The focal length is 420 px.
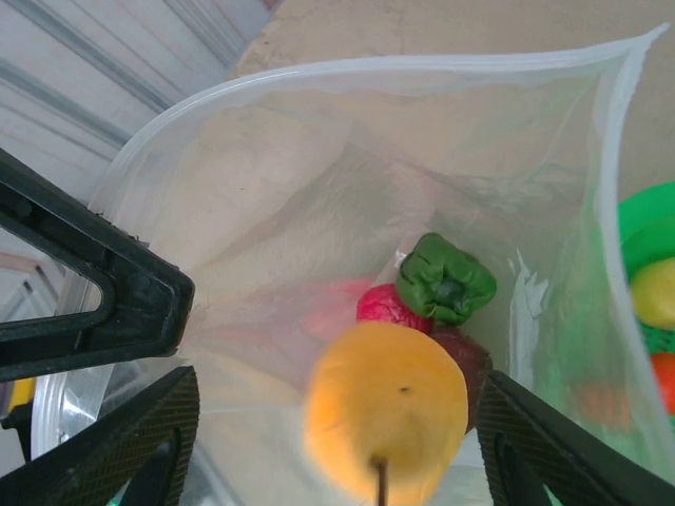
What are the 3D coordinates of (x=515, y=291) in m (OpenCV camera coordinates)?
(0.150, 0.034, 0.346)

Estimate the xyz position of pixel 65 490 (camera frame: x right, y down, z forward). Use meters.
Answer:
(-0.034, 0.030, 0.052)

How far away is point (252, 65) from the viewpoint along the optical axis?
1.765 ft

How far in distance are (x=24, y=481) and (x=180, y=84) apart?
2.050 feet

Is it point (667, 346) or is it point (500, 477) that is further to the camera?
point (667, 346)

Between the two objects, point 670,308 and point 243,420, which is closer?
point 670,308

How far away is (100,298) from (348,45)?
1.589 feet

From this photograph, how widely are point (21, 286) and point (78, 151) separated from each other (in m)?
0.226

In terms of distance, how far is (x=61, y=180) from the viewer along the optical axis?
1.812 feet

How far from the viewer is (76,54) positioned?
1.568ft

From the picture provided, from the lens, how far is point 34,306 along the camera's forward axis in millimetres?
582

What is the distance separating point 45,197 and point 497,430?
9.4 cm

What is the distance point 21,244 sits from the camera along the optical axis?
22.28 inches

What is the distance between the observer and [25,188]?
0.069 meters

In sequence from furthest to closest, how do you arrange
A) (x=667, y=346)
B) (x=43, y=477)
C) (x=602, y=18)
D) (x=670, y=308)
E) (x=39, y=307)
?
1. (x=39, y=307)
2. (x=602, y=18)
3. (x=667, y=346)
4. (x=670, y=308)
5. (x=43, y=477)

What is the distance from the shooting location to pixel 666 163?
0.341m

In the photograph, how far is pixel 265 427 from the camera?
0.411 meters

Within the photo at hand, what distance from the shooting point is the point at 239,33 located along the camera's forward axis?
604 millimetres

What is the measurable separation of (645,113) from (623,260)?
153 millimetres

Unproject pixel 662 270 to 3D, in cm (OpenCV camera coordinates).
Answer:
(22.8, 1.4, 28.7)

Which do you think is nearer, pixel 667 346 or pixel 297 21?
pixel 667 346

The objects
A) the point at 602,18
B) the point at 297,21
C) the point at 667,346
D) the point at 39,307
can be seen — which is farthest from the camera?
the point at 39,307
